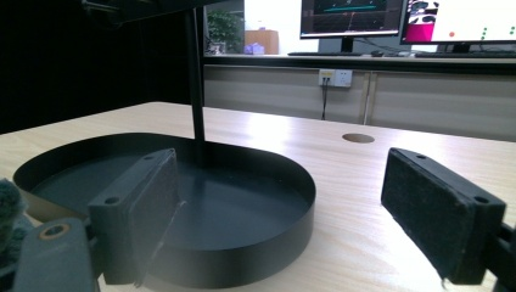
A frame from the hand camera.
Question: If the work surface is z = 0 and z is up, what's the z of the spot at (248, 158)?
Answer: Roughly 2.4 cm

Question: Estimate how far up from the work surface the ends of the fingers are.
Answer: Roughly 9.1 cm

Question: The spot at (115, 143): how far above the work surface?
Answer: Roughly 2.0 cm

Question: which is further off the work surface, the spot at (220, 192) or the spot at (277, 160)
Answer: The spot at (277, 160)

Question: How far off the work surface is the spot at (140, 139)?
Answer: Roughly 2.4 cm

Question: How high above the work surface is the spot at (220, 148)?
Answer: Roughly 2.9 cm

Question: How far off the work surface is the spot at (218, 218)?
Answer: Roughly 0.0 cm

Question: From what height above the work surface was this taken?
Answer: Roughly 13.6 cm

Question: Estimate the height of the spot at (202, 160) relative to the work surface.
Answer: Roughly 1.5 cm

